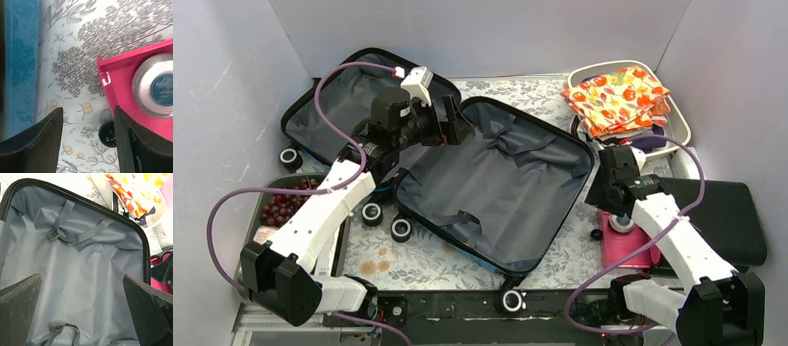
Q1. What is the projected distance from the fingertips to the round tin at pixel (166, 85) along the approach direction? No need to be exact.
A1. ~0.04m

Q2. Verify: TCP axis passes within 0.04m of the round tin at pixel (166, 85). Yes or no?
A2. No

